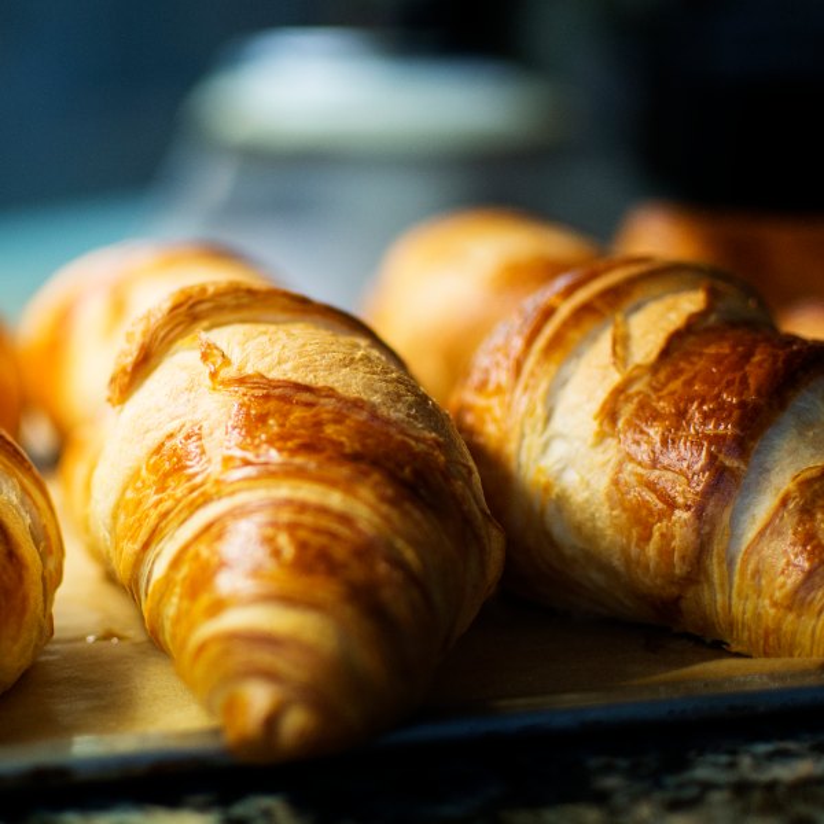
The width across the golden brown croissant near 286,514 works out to 0.08 m.
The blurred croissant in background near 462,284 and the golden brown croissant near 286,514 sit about 0.24 m from each other.
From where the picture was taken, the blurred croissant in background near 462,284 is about 0.52 m away.
